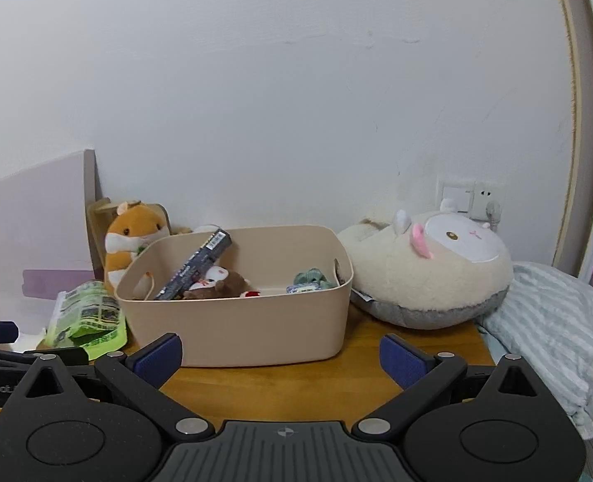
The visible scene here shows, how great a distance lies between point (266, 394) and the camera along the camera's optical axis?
0.330 metres

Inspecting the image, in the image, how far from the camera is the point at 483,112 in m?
0.525

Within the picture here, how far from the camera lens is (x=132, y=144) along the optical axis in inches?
24.54

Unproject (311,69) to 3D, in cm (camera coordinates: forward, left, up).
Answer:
(54.0, -3.2, 33.5)

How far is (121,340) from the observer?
405 millimetres

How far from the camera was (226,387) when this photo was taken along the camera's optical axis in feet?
1.116

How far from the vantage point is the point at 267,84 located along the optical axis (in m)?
0.559

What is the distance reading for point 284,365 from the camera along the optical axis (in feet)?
1.234

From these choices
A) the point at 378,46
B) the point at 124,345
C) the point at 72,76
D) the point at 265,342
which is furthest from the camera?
the point at 72,76

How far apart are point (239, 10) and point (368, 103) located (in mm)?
329

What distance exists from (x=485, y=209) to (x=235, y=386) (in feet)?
1.997

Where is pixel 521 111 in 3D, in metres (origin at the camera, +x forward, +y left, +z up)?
(0.507, -0.496, 0.296)

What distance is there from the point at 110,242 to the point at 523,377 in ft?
1.820

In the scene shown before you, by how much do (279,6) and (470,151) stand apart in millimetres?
486

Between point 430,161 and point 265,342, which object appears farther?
point 430,161

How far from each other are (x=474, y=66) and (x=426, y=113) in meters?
0.164

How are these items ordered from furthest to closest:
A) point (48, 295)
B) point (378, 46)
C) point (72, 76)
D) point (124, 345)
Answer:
point (48, 295) → point (72, 76) → point (378, 46) → point (124, 345)

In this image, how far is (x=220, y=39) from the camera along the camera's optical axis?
52.5 centimetres

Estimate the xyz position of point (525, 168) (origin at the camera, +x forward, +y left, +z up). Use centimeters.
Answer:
(55.3, -52.4, 17.6)

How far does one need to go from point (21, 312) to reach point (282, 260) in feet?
3.116

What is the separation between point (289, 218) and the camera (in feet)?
2.167

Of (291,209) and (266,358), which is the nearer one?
(266,358)
